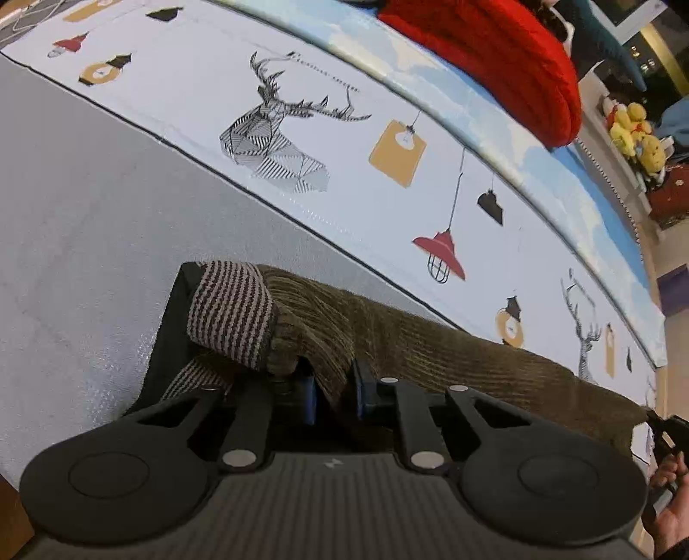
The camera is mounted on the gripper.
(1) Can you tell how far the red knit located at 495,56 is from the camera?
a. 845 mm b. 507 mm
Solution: b
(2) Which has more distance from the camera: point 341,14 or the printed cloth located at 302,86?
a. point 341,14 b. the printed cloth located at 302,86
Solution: a
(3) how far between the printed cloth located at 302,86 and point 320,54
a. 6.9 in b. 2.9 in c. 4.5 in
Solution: c
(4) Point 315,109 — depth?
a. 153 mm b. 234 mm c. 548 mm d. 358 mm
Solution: d
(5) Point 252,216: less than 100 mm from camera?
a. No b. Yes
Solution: a
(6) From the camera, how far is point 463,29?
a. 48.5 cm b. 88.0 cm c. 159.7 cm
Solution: a
